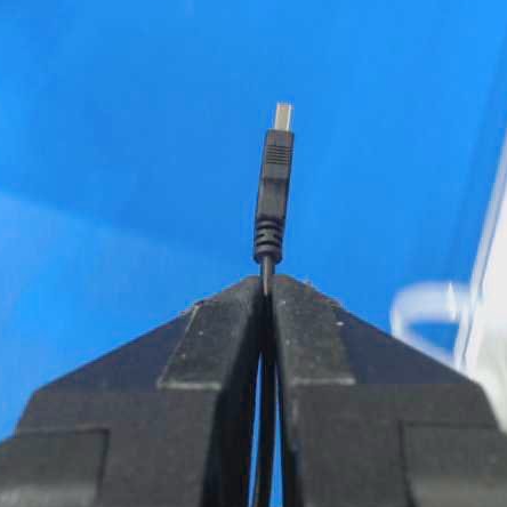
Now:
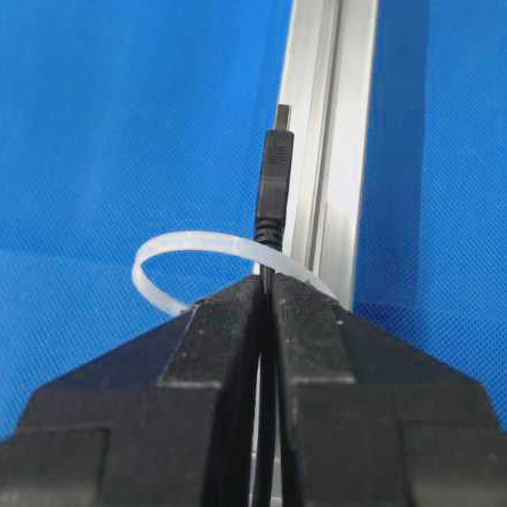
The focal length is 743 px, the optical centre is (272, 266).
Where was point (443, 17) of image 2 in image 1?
out of view
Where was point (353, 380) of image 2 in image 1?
on the gripper
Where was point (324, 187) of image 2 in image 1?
out of view
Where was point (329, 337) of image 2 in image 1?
on the gripper
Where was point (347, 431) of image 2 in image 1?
on the gripper
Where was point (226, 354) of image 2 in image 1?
on the gripper
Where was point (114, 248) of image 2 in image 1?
[324, 276]
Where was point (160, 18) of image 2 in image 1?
[384, 63]
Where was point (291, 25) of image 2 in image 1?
out of view
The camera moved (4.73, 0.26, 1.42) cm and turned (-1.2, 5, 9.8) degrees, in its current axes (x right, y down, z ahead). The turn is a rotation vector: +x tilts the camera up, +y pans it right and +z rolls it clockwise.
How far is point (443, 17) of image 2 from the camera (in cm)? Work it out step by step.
In image 1: out of view, so can't triangulate
Depth by eye: about 29.1 cm
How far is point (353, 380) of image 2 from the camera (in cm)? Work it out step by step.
In image 1: it moves with the camera, so can't triangulate
Depth by eye: about 8.5 cm
